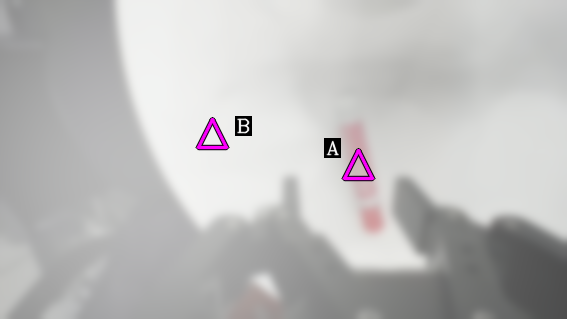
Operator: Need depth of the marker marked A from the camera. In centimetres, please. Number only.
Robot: 28.9
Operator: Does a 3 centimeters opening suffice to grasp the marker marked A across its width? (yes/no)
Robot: yes
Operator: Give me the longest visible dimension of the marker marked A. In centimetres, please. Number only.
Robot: 13.5
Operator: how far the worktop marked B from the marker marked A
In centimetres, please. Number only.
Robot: 15.4
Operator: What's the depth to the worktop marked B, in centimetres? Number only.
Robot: 34.2
